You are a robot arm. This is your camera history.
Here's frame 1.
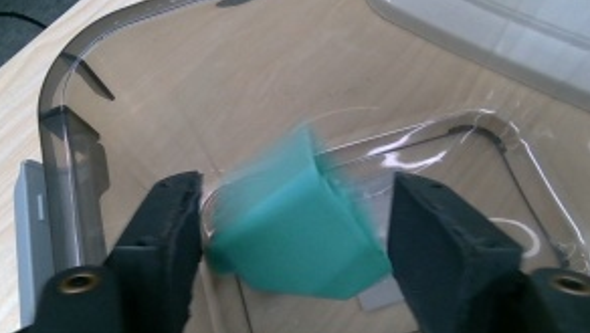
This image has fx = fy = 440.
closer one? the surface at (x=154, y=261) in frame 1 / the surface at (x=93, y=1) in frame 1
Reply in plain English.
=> It's the surface at (x=154, y=261) in frame 1.
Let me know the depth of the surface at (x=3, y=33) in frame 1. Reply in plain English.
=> Approximately 45.0 inches.
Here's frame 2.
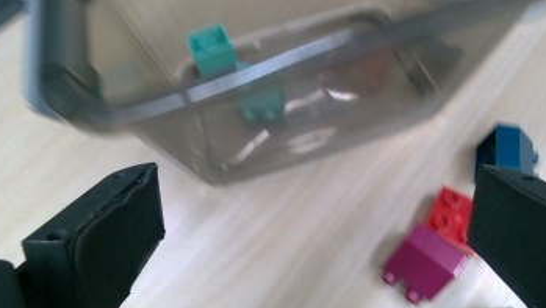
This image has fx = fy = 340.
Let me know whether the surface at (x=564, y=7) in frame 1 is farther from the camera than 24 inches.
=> No.
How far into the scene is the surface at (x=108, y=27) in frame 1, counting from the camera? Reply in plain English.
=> 5.9 inches.
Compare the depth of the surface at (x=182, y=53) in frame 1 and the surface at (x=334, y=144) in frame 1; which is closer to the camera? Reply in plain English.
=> The surface at (x=182, y=53) in frame 1 sits closer.
